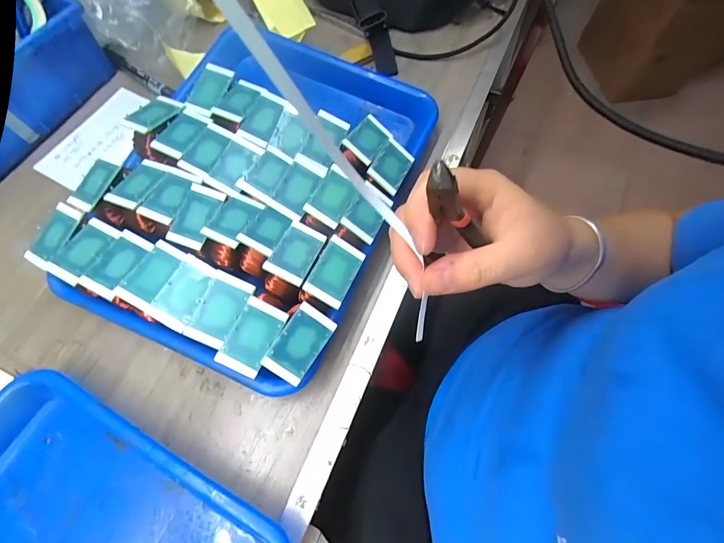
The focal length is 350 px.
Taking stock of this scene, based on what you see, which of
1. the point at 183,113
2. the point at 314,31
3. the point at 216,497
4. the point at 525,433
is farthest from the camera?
the point at 314,31

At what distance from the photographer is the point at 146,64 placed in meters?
0.42

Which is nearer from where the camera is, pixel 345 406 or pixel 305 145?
pixel 345 406

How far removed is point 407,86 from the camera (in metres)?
0.37

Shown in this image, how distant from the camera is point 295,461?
0.26 m

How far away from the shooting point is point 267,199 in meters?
0.29

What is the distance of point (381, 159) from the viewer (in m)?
0.30

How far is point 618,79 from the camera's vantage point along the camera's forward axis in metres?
1.32

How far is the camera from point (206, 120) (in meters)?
0.31

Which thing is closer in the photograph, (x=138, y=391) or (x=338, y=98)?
(x=138, y=391)

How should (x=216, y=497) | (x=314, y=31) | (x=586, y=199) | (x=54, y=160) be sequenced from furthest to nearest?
(x=586, y=199) → (x=314, y=31) → (x=54, y=160) → (x=216, y=497)

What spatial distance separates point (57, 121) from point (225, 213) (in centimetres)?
26.2

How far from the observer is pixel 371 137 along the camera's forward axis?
31.7 cm

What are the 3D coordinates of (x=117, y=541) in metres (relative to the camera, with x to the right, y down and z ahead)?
(-0.167, 0.185, 0.240)

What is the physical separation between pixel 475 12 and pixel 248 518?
0.59 m

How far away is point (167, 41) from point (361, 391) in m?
0.45

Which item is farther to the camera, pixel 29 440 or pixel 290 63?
pixel 290 63

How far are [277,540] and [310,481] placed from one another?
0.04 m

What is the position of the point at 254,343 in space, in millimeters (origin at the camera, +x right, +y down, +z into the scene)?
(-75, 50, 244)

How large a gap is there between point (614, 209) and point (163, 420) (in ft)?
6.15

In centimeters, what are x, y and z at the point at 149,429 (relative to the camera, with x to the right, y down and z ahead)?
(-16.5, 12.3, 27.2)

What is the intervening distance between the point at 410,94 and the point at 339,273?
0.23m

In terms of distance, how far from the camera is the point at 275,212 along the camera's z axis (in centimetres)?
28.6
